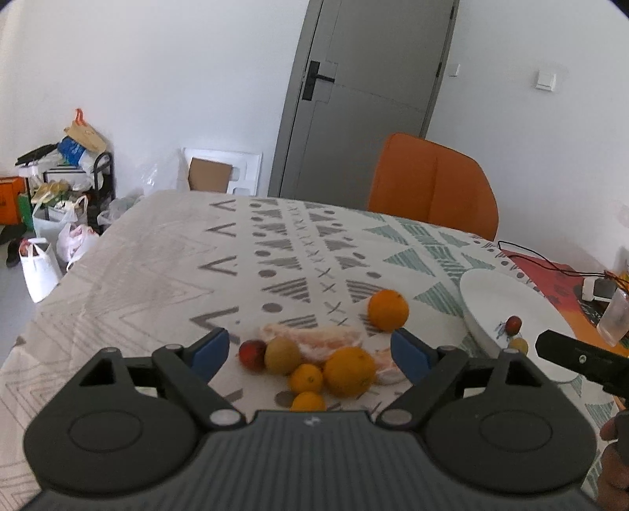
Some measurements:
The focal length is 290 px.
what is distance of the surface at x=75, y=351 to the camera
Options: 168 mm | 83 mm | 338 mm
168 mm
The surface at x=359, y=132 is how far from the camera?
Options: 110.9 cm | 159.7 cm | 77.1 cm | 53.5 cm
159.7 cm
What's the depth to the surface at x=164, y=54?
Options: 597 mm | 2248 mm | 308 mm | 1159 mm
1159 mm
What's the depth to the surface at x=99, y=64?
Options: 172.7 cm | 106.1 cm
106.1 cm
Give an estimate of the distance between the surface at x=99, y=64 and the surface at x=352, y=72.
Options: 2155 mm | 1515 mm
1515 mm
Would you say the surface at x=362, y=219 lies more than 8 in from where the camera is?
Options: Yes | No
Yes
